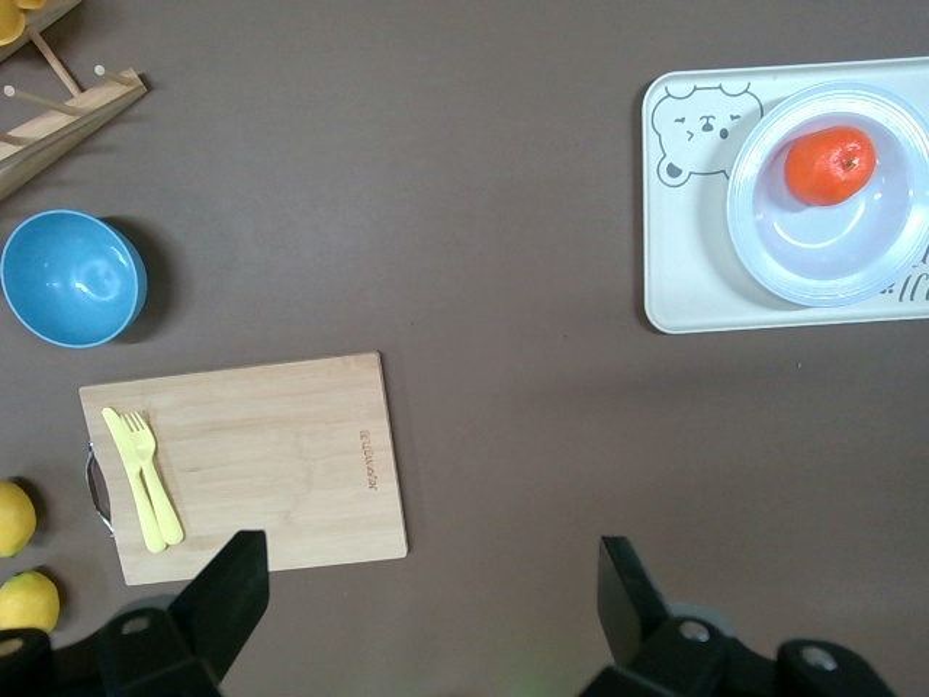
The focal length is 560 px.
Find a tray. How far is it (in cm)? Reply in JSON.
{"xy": [701, 289], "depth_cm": 60.2}
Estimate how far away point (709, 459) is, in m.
0.64
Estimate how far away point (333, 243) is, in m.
0.59
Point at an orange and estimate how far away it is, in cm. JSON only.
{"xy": [831, 163], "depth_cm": 53.1}
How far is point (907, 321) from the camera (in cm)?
61.1
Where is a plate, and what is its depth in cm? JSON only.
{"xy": [815, 254], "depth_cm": 59.8}
